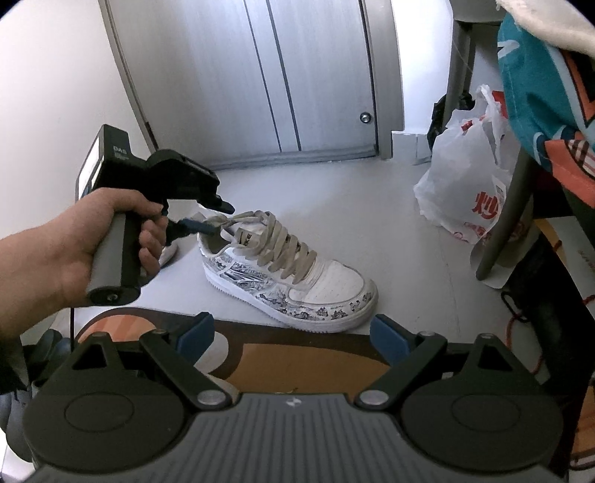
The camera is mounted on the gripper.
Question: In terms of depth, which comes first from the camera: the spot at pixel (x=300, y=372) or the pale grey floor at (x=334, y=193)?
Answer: The spot at pixel (x=300, y=372).

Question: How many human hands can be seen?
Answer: Just one.

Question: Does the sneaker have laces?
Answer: Yes, it does.

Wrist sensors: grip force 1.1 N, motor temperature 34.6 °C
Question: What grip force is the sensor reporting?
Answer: 1.1 N

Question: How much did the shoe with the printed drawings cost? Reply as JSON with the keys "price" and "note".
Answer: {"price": null, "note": "The photo can't show what the shoe cost."}

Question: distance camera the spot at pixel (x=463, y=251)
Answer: 41.0 cm.

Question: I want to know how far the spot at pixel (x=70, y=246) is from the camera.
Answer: 13.2 cm.

